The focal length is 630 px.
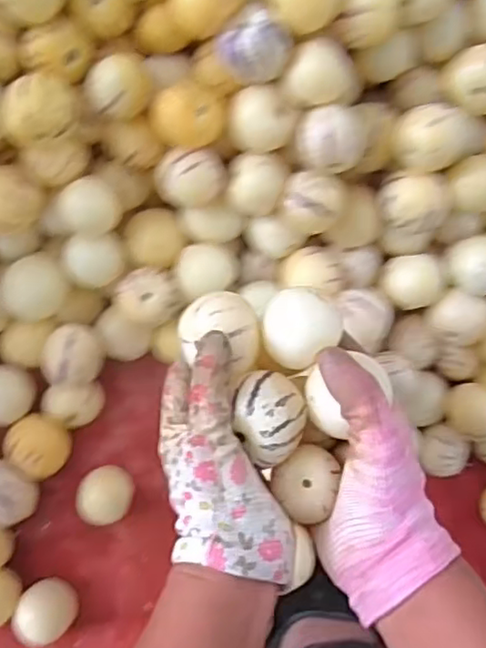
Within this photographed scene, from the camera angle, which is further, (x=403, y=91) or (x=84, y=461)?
(x=84, y=461)

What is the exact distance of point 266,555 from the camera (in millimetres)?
334

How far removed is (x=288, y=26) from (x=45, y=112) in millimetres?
185

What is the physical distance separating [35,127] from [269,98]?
0.175 metres

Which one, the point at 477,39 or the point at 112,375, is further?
the point at 112,375

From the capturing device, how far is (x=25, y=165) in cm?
48.9

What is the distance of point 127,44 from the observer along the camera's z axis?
1.592 ft

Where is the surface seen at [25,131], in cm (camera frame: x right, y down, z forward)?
(-15.8, -14.0, 44.8)

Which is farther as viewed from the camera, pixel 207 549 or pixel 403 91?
pixel 403 91

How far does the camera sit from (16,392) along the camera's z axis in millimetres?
555

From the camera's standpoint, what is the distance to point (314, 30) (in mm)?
440

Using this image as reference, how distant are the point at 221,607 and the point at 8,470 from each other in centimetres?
29.6

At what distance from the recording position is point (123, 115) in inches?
18.60

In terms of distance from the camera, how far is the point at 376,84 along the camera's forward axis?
0.511 metres

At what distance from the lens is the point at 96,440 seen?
0.592 m

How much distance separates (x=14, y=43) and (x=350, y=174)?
0.282 meters

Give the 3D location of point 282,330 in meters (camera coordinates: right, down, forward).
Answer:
(0.023, 0.004, 0.364)

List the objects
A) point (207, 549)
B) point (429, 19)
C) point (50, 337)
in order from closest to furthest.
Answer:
point (207, 549), point (429, 19), point (50, 337)

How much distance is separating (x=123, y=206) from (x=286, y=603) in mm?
365

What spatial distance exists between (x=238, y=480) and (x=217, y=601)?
57 millimetres

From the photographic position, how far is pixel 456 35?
0.489 m

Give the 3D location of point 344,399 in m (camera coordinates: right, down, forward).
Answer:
(0.054, 0.039, 0.337)

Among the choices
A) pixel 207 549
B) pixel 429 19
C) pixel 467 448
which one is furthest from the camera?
pixel 467 448
